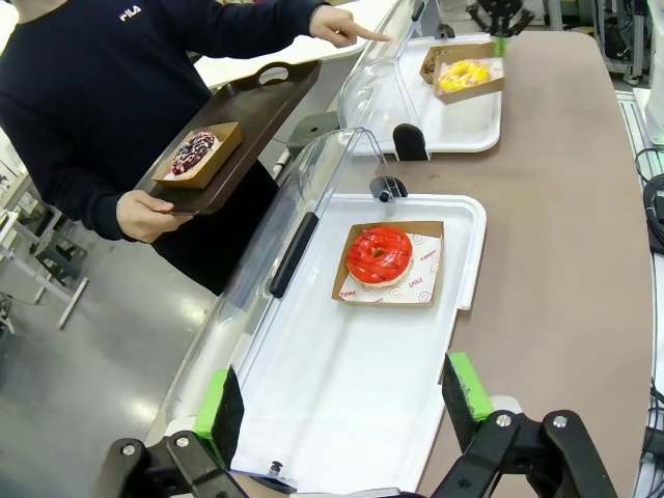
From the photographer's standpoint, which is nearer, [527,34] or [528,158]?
[528,158]

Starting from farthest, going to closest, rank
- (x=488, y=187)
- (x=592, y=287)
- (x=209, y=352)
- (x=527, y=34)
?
(x=527, y=34)
(x=488, y=187)
(x=592, y=287)
(x=209, y=352)

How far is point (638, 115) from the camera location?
0.67 meters

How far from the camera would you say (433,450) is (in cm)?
37.6

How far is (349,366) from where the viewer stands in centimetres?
46.8

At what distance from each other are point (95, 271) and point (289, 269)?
9.709 ft

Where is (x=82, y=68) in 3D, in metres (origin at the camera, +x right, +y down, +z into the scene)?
(-0.406, -0.302, 0.465)

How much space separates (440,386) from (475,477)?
1.166 ft

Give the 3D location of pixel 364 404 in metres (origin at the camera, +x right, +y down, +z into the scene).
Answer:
(0.041, 0.182, 0.430)

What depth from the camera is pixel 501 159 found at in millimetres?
576

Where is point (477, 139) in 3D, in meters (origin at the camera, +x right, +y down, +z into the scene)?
(0.257, -0.201, 0.604)

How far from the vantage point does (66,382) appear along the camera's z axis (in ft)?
6.71

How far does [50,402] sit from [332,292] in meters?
2.69

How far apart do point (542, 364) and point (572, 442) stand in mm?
367

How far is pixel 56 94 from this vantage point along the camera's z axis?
1.488 ft

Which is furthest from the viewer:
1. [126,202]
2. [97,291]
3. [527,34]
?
[97,291]

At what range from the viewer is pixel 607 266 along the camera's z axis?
406mm

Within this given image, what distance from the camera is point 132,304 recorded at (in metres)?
2.21

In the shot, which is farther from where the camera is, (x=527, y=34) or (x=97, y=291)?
(x=97, y=291)

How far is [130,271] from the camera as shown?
2.43 metres

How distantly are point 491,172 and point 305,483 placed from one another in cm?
53.3

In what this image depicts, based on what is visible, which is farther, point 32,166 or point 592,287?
point 32,166

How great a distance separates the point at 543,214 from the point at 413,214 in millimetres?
199
